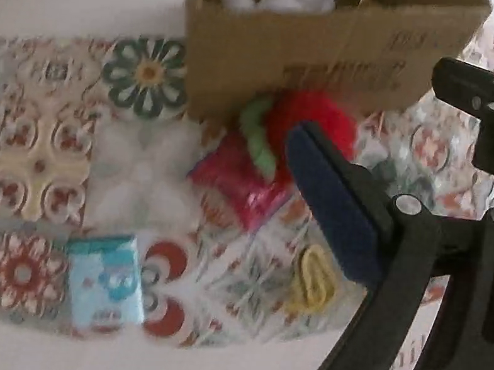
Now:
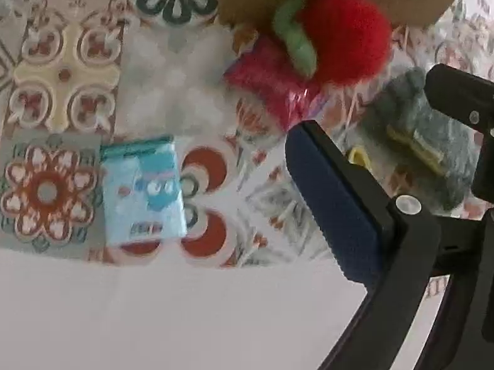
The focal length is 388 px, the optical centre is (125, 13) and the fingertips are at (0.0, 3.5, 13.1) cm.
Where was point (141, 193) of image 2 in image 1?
[103, 285]
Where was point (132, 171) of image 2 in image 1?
[95, 265]
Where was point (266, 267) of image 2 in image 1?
[221, 348]
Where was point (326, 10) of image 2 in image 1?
[288, 119]
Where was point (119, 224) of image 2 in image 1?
[83, 310]
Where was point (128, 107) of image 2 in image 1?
[97, 200]
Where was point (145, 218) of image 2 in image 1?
[105, 306]
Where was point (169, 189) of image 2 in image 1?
[129, 282]
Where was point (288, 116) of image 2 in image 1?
[249, 215]
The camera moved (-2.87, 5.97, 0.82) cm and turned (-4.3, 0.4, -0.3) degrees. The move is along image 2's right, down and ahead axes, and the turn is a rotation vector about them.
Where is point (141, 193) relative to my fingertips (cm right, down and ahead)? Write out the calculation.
In image 1: (103, 285)
Lens distortion: too large to triangulate
Estimated depth ≈ 23.3 cm
Right of the camera ≈ 1.0 cm
Down from the camera ≈ 11.7 cm
From the fingertips = (right, down, depth) − fingertips = (1.0, 11.7, 23.3) − (0.0, 3.5, 13.1) = (1.0, 8.2, 10.2) cm
Is that point where the fingertips would close? no
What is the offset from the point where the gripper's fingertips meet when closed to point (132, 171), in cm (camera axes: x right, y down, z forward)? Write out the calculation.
In image 1: (95, 265)
Lens distortion: too large to triangulate
Estimated depth ≈ 24.3 cm
Right of the camera ≈ 0.4 cm
Down from the camera ≈ 10.5 cm
From the fingertips = (right, down, depth) − fingertips = (0.4, 10.5, 24.3) − (0.0, 3.5, 13.1) = (0.4, 7.0, 11.2) cm
Is that point where the fingertips would close? no
